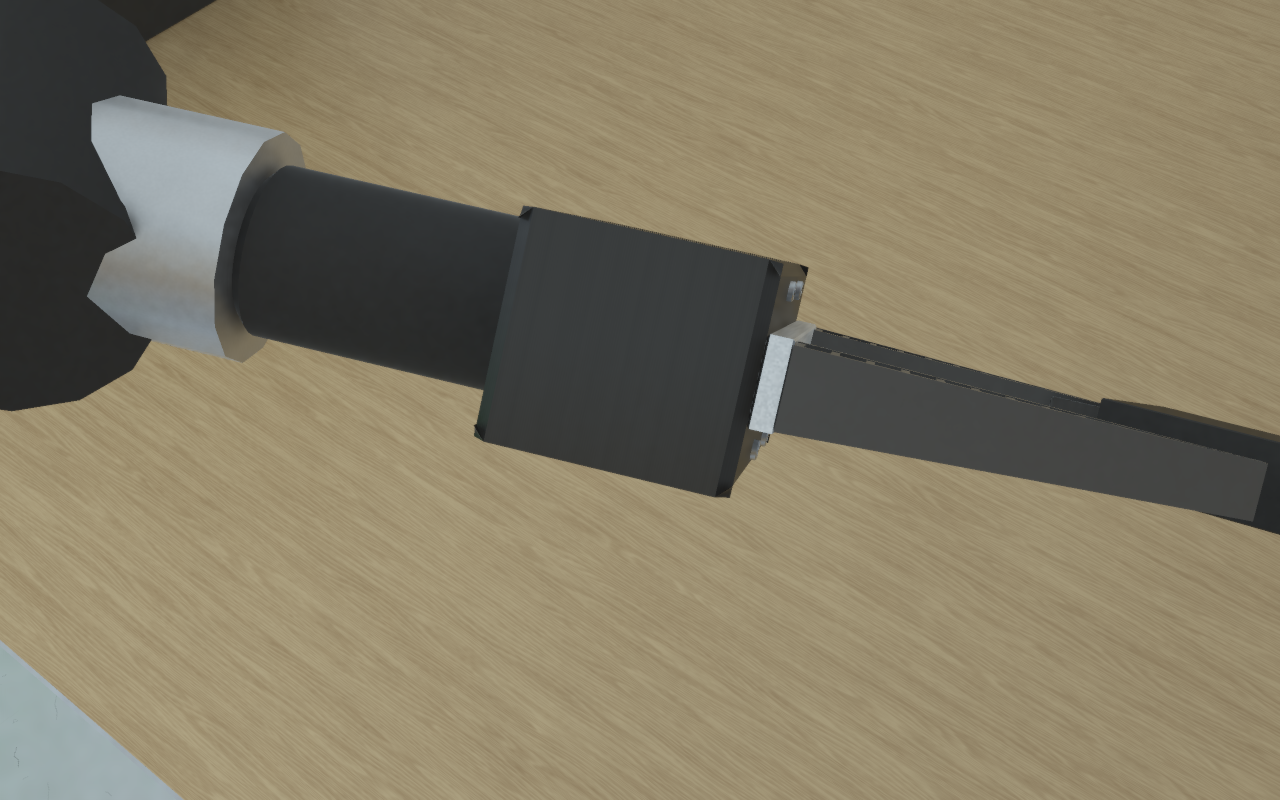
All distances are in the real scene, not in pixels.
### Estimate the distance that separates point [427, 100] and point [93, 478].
0.749 meters.

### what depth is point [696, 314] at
0.365 meters.

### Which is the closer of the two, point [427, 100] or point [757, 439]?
Point [757, 439].

